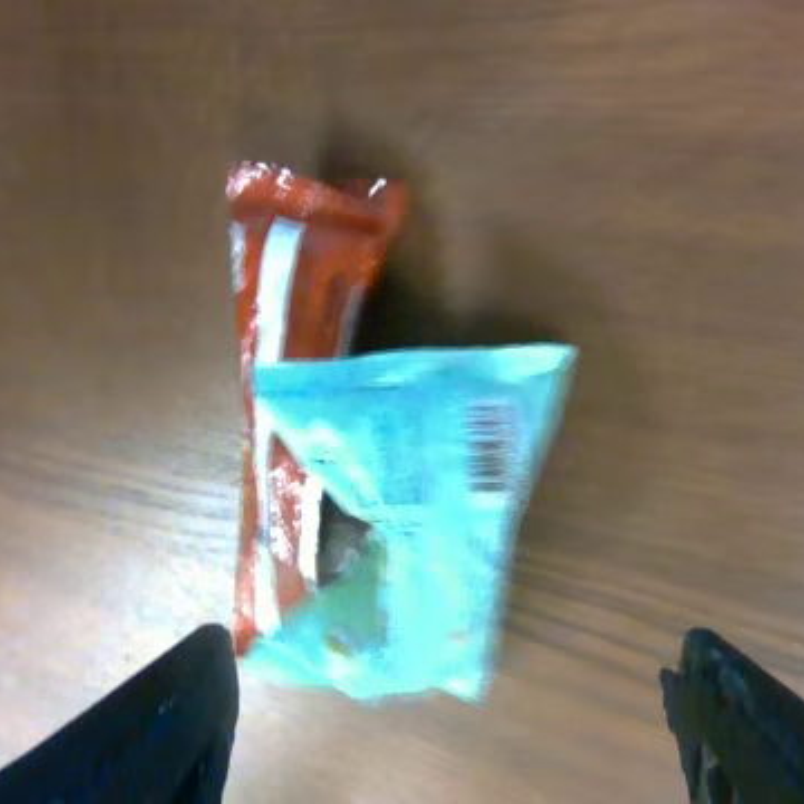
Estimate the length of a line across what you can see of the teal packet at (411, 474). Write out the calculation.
True size ≈ 9.4 cm
Edges: (405, 692), (415, 351)
Apparent size = √((415 - 405)² + (692 - 351)²) = 341 px
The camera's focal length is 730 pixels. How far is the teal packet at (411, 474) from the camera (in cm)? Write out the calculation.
Depth = focal length × true size / apparent size = 730 × 9.4 / 341 = 20.1 cm
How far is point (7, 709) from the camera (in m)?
0.413
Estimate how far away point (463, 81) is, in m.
0.201
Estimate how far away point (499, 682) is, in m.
0.255
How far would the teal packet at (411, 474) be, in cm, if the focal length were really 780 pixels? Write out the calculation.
Depth = focal length × true size / apparent size = 780 × 9.4 / 341 = 21.5 cm
